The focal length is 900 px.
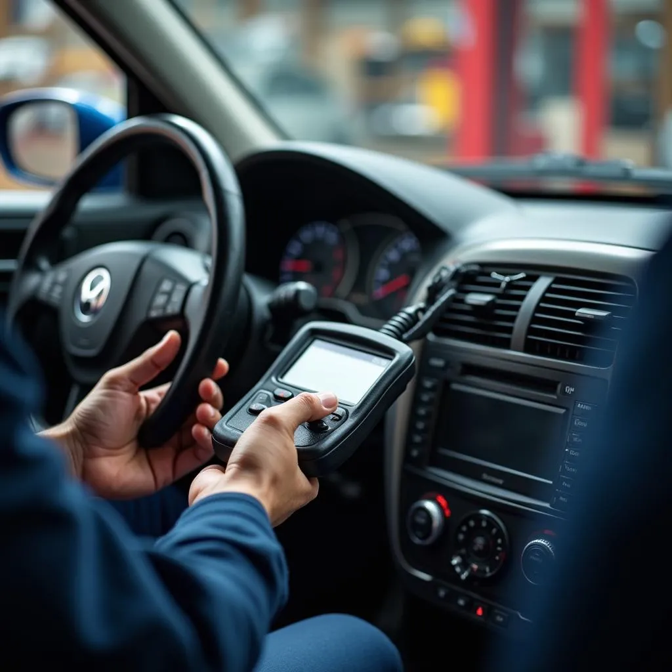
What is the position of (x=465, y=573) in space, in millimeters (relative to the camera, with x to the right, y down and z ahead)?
(181, 331, 1258)

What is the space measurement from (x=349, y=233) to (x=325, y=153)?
248 mm

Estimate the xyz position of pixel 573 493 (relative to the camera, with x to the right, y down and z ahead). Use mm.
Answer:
(286, 189, 1089)

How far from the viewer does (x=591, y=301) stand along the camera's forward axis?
1.17 m

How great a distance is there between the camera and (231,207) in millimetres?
1178

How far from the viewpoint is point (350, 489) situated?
1.70 metres

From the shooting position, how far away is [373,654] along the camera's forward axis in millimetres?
1081

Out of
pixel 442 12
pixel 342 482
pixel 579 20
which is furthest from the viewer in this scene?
pixel 442 12

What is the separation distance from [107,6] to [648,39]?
7.49ft

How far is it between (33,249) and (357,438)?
0.82m

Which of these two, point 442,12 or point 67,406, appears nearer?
point 67,406

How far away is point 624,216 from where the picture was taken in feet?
4.76

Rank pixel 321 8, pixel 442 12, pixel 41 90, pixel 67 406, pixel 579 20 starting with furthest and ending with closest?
pixel 321 8 > pixel 442 12 > pixel 579 20 > pixel 41 90 > pixel 67 406

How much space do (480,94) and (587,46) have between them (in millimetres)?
457

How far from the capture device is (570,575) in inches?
25.5

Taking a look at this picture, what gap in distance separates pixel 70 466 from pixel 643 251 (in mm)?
790

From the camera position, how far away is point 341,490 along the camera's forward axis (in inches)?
66.9

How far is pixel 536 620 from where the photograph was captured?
69 centimetres

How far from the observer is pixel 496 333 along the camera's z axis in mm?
1275

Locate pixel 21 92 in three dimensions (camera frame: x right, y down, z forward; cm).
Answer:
(-72, -56, 208)

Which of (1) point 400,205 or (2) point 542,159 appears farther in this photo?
(2) point 542,159

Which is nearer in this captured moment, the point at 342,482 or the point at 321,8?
the point at 342,482

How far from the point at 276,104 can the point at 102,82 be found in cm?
81
